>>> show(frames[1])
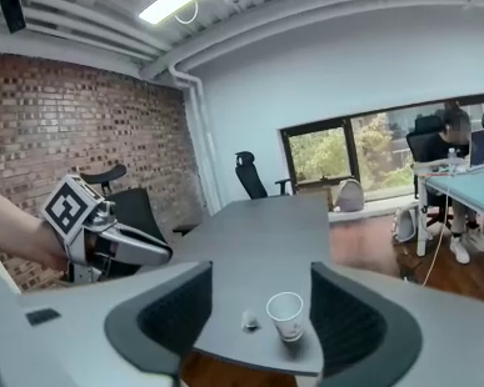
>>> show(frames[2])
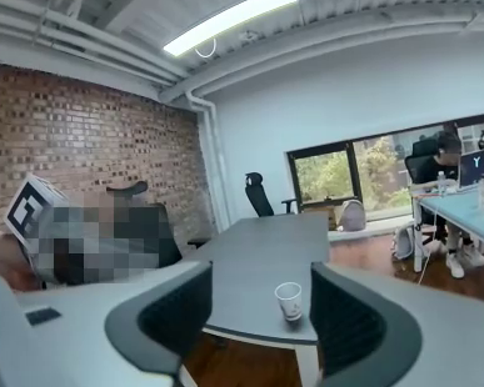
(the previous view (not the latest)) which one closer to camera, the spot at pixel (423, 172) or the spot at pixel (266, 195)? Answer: the spot at pixel (423, 172)
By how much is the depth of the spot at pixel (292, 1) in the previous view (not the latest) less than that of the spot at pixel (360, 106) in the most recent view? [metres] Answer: 0.80 m
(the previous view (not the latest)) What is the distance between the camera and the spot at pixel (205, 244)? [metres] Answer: approximately 0.94 m
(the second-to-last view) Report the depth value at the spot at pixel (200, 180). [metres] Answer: approximately 2.92 m
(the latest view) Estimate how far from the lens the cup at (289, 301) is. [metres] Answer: approximately 0.45 m
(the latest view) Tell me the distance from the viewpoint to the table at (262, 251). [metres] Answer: approximately 0.99 m
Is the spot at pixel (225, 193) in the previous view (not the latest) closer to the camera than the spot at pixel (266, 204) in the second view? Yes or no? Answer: no
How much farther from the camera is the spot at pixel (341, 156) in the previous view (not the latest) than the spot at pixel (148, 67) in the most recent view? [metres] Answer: 0.51 m
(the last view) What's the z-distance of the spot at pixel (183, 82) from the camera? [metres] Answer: approximately 2.10 m
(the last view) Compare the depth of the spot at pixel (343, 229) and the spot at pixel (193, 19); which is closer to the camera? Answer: the spot at pixel (193, 19)
